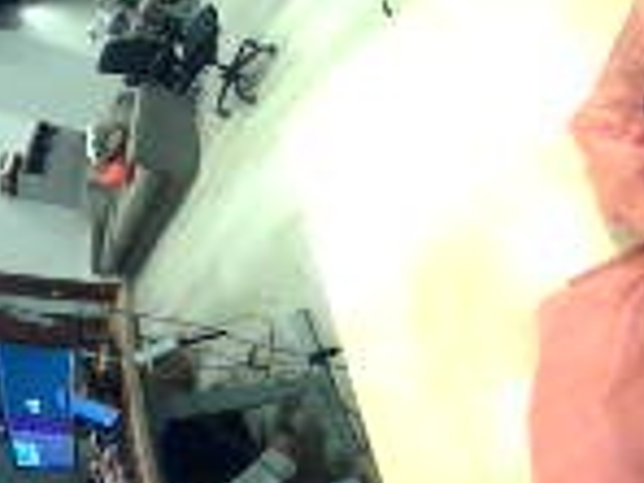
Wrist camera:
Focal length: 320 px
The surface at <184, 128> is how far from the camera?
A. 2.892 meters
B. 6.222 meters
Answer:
A. 2.892 meters
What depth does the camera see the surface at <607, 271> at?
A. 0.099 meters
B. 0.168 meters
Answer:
B. 0.168 meters
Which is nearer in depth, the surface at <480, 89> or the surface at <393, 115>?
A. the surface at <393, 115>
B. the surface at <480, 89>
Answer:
B. the surface at <480, 89>
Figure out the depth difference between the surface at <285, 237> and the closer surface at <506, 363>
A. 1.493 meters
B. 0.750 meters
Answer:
A. 1.493 meters
